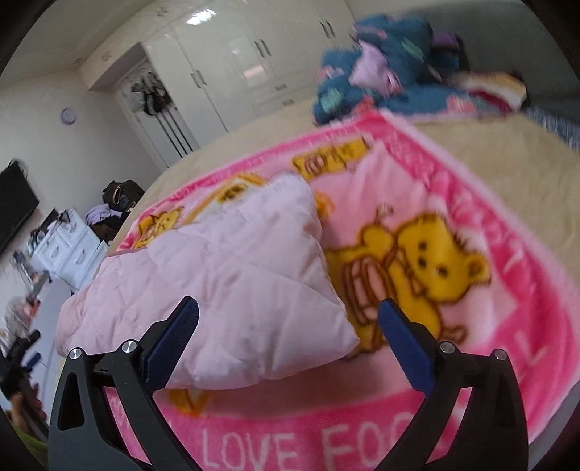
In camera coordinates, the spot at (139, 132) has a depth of 2.60 metres.
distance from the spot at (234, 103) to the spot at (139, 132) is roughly 1.75 metres
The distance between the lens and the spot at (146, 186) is 2.67 metres.
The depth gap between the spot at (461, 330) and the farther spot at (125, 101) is 2.06 metres.
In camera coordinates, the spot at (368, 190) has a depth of 0.37 metres.
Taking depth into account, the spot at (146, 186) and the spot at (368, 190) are 3.23 metres apart.
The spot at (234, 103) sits 2.19 metres from the camera.
